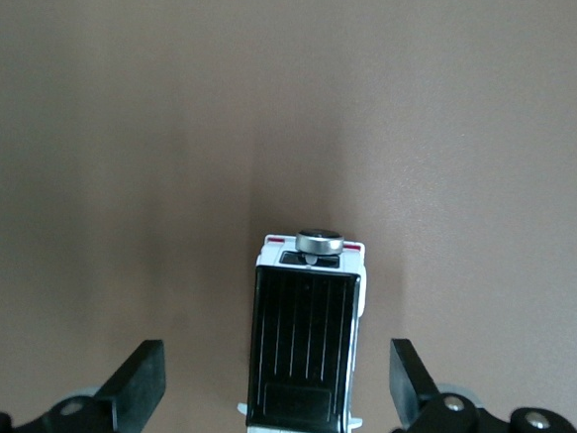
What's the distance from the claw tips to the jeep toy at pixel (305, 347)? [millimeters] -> 21 millimeters
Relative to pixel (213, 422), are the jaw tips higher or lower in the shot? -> Higher
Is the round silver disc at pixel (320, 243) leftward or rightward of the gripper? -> Right
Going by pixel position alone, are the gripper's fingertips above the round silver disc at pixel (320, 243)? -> No
